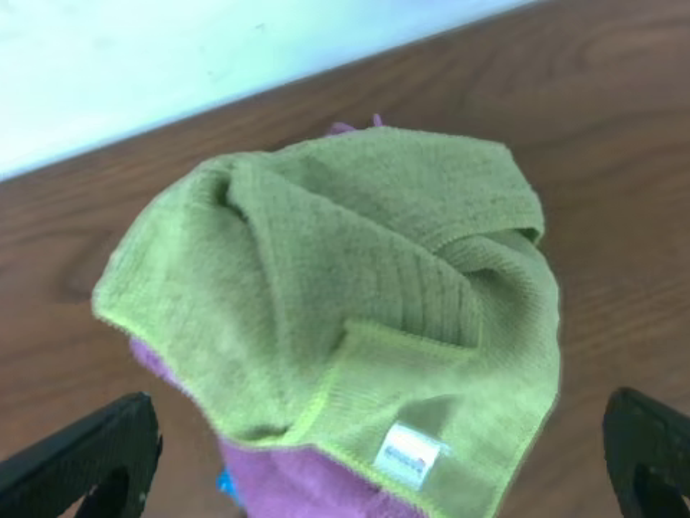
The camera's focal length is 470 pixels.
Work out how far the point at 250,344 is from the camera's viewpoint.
157 mm

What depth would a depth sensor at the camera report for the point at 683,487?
65 mm

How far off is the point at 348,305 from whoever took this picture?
155 mm

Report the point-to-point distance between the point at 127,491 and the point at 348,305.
82 mm

